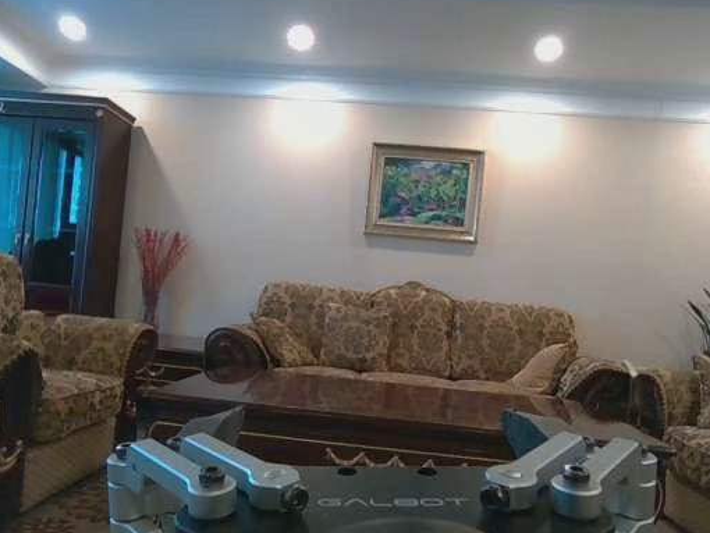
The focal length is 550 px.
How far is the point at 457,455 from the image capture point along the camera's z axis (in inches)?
68.53

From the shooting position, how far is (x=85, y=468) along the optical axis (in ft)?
7.21

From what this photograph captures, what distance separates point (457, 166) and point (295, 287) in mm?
1430

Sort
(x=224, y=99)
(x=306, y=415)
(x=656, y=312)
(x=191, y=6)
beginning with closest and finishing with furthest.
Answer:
(x=306, y=415), (x=191, y=6), (x=656, y=312), (x=224, y=99)

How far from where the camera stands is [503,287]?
3.84m

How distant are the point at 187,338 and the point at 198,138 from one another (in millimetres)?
1501

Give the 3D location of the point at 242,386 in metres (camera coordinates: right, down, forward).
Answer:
(-0.435, 0.463, 2.083)

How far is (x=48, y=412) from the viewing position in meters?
1.87

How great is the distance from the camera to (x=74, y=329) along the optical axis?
2517 mm

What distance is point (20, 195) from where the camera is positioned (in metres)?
3.77

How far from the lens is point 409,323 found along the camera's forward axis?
3.56 metres

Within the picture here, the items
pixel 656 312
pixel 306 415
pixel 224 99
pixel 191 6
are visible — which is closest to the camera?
pixel 306 415

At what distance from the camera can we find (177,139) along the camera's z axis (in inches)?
161.39

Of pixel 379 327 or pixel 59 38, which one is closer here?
pixel 379 327

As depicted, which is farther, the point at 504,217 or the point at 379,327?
the point at 504,217

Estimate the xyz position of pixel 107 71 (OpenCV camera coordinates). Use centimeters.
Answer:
(-188.8, -148.8, 418.2)

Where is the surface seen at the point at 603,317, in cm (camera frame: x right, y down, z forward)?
(171.4, 35.6, 377.0)

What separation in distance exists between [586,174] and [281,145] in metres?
2.18

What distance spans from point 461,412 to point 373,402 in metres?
0.32

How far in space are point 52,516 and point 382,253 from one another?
8.531 feet

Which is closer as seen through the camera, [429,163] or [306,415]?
[306,415]

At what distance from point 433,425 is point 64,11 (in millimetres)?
3533

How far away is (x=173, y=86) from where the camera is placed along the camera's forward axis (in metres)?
4.13
